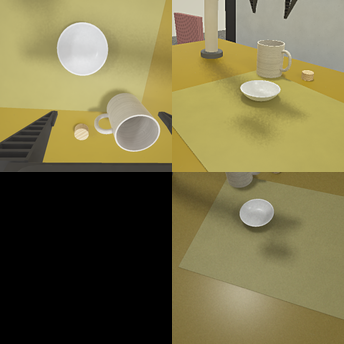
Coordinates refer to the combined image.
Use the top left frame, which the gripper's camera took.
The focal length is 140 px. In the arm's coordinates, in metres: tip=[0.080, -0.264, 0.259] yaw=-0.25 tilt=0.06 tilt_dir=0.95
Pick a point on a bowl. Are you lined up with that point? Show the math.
Bowl: at (82, 49)
Spot straight below the gripper: (95, 71)
Gap right in the picture ≈ -0.027 m
Gap up in the picture ≈ 0.044 m
Picture right, in the arm's axes = (cos(yaw), sin(yaw)) = (cos(-0.25), sin(-0.25)) = (0.969, -0.247)
Picture up, in the arm's axes = (-sin(yaw), cos(yaw)) = (0.247, 0.969)
Move = gap right · picture right + gap up · picture up = -0.027 · (0.969, -0.247) + 0.044 · (0.247, 0.969) = (-0.015, 0.049) m
Target = tip + move = (0.080, -0.264) + (-0.015, 0.049) = (0.065, -0.215) m
Distance to move = √((-0.015)² + 0.049²) = 0.051 m
Lined up (within 0.02 m)? 0.051 ≥ 0.02, so no
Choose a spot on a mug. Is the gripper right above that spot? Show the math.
Mug: at (133, 127)
Spot straight below the gripper: (95, 71)
Gap right in the picture ≈ 0.099 m
Gap up in the picture ≈ -0.139 m
Picture right, in the arm's axes = (cos(yaw), sin(yaw)) = (cos(-0.25), sin(-0.25)) = (0.969, -0.247)
Picture up, in the arm's axes = (-sin(yaw), cos(yaw)) = (0.247, 0.969)
Move = gap right · picture right + gap up · picture up = 0.099 · (0.969, -0.247) + (-0.139) · (0.247, 0.969) = (0.062, -0.159) m
Target = tip + move = (0.080, -0.264) + (0.062, -0.159) = (0.142, -0.423) m
Distance to move = √(0.062² + (-0.159)²) = 0.171 m
Lined up (within 0.02 m)? 0.171 ≥ 0.02, so no
